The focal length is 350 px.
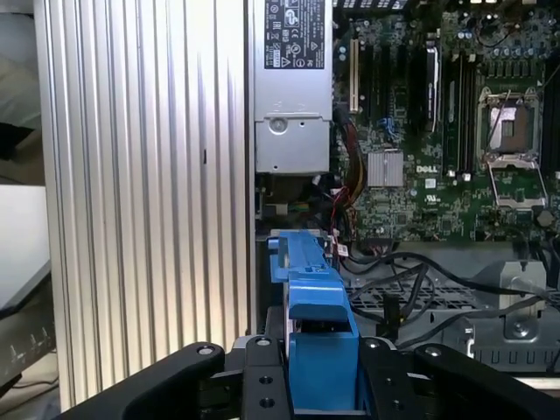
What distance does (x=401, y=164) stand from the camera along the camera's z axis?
0.44 meters

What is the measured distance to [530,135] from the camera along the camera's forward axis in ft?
1.44

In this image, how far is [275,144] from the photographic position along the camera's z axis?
0.30 metres

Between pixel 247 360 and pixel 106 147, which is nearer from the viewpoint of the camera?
pixel 247 360

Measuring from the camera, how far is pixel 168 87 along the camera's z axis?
1.553 ft

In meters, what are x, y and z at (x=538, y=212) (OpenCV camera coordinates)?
(0.339, -0.004, 0.448)

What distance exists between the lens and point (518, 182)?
1.463ft

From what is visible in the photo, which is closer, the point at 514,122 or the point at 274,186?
the point at 274,186

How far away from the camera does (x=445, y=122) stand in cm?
43.8

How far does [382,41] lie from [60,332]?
1.994 feet

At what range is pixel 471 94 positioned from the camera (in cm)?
43.3

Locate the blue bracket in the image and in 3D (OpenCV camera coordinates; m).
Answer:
[315,298], at (0.012, 0.028, 0.114)

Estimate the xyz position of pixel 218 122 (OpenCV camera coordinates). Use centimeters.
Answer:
(-8.5, -12.9, 48.1)

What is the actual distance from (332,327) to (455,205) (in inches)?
15.69

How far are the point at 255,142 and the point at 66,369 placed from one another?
0.46 meters

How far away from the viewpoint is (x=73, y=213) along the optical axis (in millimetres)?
506

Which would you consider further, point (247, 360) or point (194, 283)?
point (194, 283)

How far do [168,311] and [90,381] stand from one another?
16.1 centimetres
